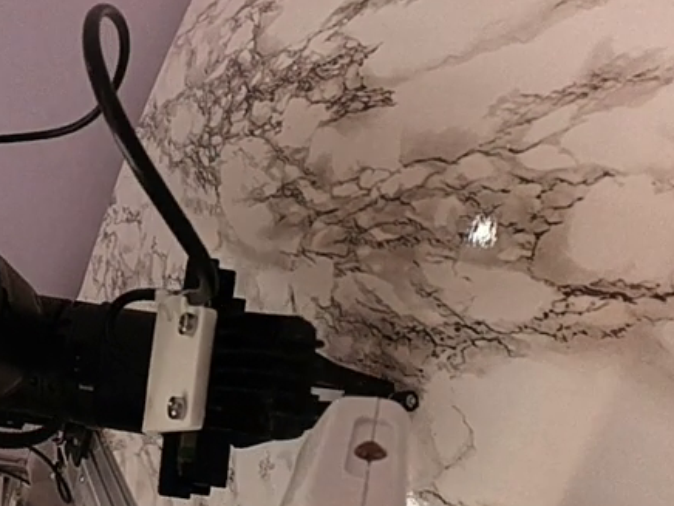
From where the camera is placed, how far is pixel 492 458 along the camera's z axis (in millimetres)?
204

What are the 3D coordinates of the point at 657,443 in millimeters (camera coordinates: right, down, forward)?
(114, 65, 156)

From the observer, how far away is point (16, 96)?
68.1 centimetres

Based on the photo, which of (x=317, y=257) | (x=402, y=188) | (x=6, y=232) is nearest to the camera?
(x=402, y=188)

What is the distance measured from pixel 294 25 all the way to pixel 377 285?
27.9 centimetres

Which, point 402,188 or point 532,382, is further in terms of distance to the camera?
point 402,188

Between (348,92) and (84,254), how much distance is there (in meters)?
0.61

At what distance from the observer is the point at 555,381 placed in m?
0.19

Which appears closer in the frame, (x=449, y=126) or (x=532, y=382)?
(x=532, y=382)

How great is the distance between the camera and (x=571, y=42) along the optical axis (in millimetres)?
228

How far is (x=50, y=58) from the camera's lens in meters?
0.70

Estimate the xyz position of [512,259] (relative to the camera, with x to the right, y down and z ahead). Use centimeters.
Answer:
(7.7, 0.2, 22.6)

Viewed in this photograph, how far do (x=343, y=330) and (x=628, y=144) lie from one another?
176 mm

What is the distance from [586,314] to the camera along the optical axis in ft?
0.63

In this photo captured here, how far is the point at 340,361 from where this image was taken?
0.29 meters

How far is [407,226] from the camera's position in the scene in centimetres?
27.9

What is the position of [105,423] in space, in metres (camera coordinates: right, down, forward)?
(-0.100, 0.073, 0.207)

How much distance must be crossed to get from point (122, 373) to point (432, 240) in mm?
159

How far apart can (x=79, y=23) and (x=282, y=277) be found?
633mm

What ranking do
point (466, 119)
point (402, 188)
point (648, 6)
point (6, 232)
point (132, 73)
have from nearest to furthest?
point (648, 6), point (466, 119), point (402, 188), point (6, 232), point (132, 73)

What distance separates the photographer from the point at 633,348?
0.571 ft

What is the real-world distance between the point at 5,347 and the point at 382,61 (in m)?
0.28

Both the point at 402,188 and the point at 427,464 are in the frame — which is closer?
the point at 427,464
